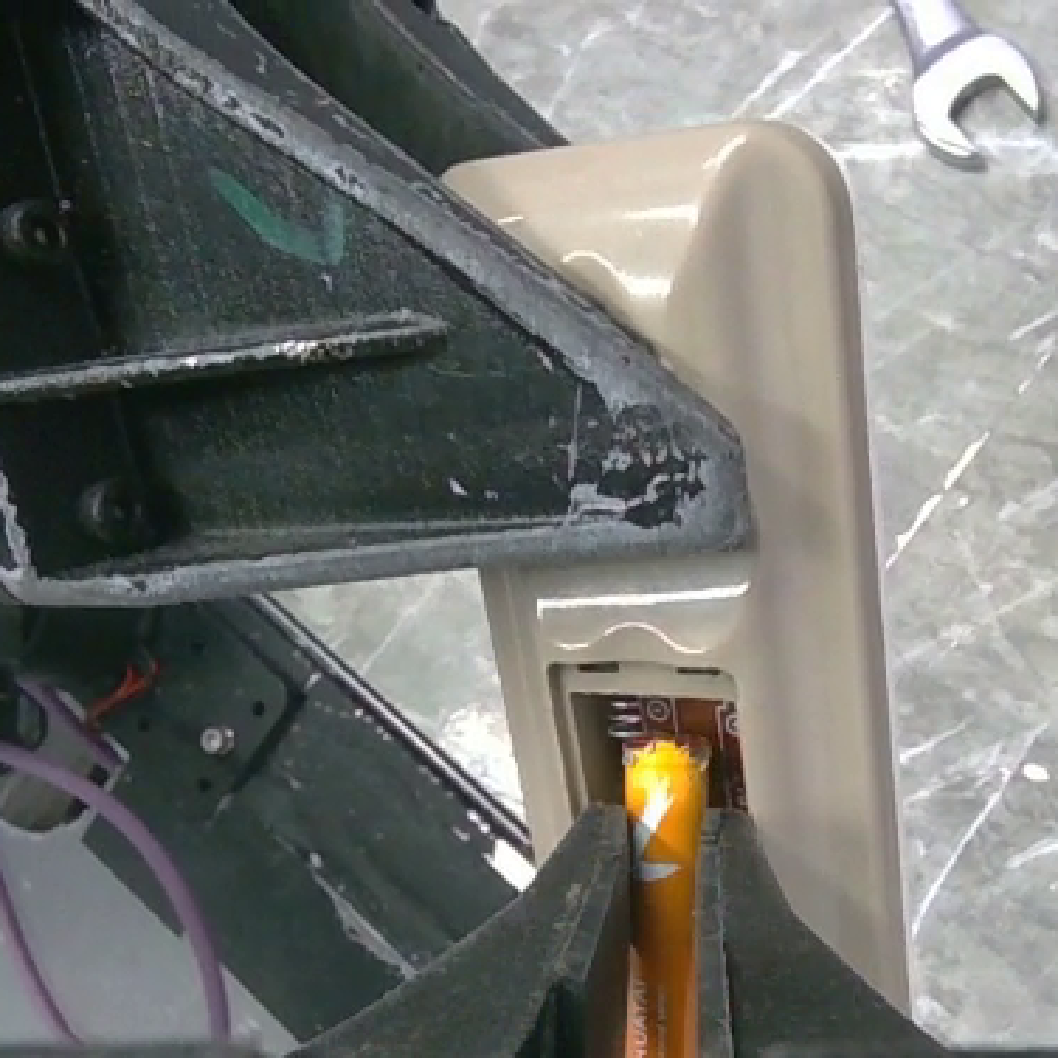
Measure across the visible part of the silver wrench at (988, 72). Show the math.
Actual size ~ 4.2 cm
Endpoints: (912, 87), (1031, 64)
Apparent size = sqrt((1031 - 912)**2 + (87 - 64)**2) = 121 px
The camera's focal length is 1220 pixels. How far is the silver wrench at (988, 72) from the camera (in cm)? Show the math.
Depth = focal length * actual size / apparent size = 1220 * 4.2 / 121 = 42.3 cm
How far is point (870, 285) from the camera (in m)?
0.441
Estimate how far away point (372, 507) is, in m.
0.133
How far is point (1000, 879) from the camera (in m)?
0.414
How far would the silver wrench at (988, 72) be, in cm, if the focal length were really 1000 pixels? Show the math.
Depth = focal length * actual size / apparent size = 1000 * 4.2 / 121 = 34.7 cm
